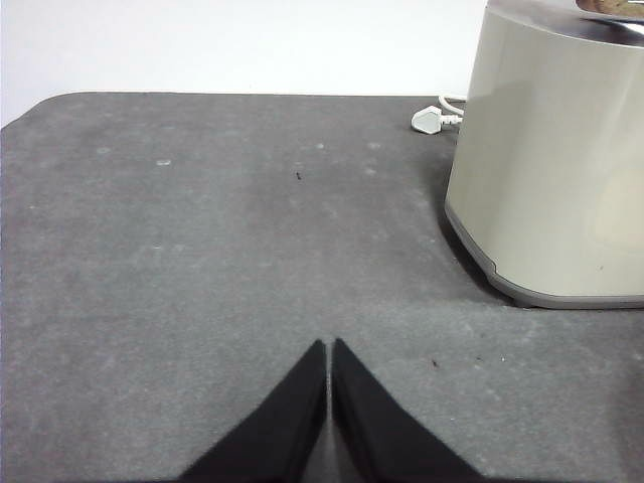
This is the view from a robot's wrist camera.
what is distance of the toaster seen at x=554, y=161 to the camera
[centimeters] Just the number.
25.6
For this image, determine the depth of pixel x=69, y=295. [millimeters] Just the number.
313
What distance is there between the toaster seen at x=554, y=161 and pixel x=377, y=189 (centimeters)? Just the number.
21.9
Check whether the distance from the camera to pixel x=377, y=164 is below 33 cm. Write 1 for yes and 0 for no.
0
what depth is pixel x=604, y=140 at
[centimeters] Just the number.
23.7
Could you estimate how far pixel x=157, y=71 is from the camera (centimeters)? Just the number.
68.0
